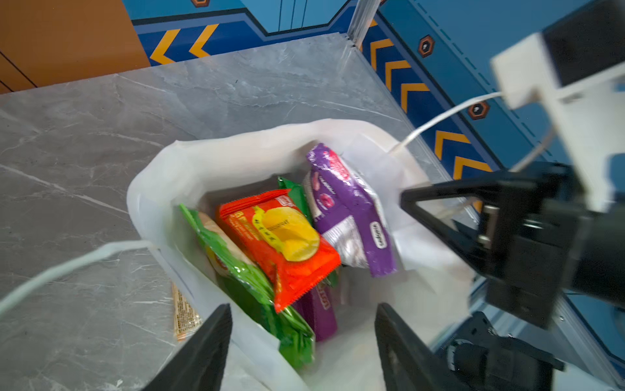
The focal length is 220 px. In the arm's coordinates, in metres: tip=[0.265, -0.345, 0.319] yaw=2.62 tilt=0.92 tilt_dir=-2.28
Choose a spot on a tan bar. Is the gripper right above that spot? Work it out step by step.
Tan bar: at (184, 315)
Where the gripper would land: (276, 310)
Offset right in the picture ≈ -0.112 m
Offset up in the picture ≈ -0.012 m
Picture right, in the arm's axes = (cos(yaw), sin(yaw)) = (cos(2.62), sin(2.62)) = (-0.867, 0.498)
Picture up, in the arm's axes = (-sin(yaw), cos(yaw)) = (-0.498, -0.867)
Move = offset right · picture right + offset up · picture up = -0.112 · (-0.867, 0.498) + (-0.012) · (-0.498, -0.867) = (0.103, -0.045) m
Target = tip + move = (0.265, -0.345) + (0.103, -0.045) = (0.368, -0.390) m
Distance to move = √(0.103² + (-0.045)²) = 0.112 m
Lined up (within 0.02 m)? 0.112 ≥ 0.02, so no
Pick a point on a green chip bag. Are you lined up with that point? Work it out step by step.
Green chip bag: at (249, 281)
Where the gripper would land: (276, 310)
Offset right in the picture ≈ -0.023 m
Offset up in the picture ≈ 0.020 m
Picture right, in the arm's axes = (cos(yaw), sin(yaw)) = (cos(2.62), sin(2.62)) = (-0.867, 0.498)
Picture up, in the arm's axes = (-sin(yaw), cos(yaw)) = (-0.498, -0.867)
Move = offset right · picture right + offset up · picture up = -0.023 · (-0.867, 0.498) + 0.020 · (-0.498, -0.867) = (0.010, -0.029) m
Target = tip + move = (0.265, -0.345) + (0.010, -0.029) = (0.275, -0.374) m
Distance to move = √(0.010² + (-0.029)²) = 0.031 m
Lined up (within 0.02 m)? 0.031 ≥ 0.02, so no
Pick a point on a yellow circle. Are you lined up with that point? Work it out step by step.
Yellow circle: at (280, 237)
Where the gripper would land: (276, 310)
Offset right in the picture ≈ 0.002 m
Offset up in the picture ≈ 0.057 m
Picture right, in the arm's axes = (cos(yaw), sin(yaw)) = (cos(2.62), sin(2.62)) = (-0.867, 0.498)
Picture up, in the arm's axes = (-sin(yaw), cos(yaw)) = (-0.498, -0.867)
Move = offset right · picture right + offset up · picture up = 0.002 · (-0.867, 0.498) + 0.057 · (-0.498, -0.867) = (-0.030, -0.048) m
Target = tip + move = (0.265, -0.345) + (-0.030, -0.048) = (0.235, -0.393) m
Distance to move = √((-0.030)² + (-0.048)²) = 0.057 m
Lined up (within 0.02 m)? 0.057 ≥ 0.02, so no
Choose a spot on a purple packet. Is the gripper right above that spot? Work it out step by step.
Purple packet: at (349, 206)
Where the gripper would land: (276, 310)
Offset right in the picture ≈ 0.070 m
Offset up in the picture ≈ 0.087 m
Picture right, in the arm's axes = (cos(yaw), sin(yaw)) = (cos(2.62), sin(2.62)) = (-0.867, 0.498)
Picture up, in the arm's axes = (-sin(yaw), cos(yaw)) = (-0.498, -0.867)
Move = offset right · picture right + offset up · picture up = 0.070 · (-0.867, 0.498) + 0.087 · (-0.498, -0.867) = (-0.104, -0.041) m
Target = tip + move = (0.265, -0.345) + (-0.104, -0.041) = (0.161, -0.386) m
Distance to move = √((-0.104)² + (-0.041)²) = 0.112 m
Lined up (within 0.02 m)? 0.112 ≥ 0.02, so no
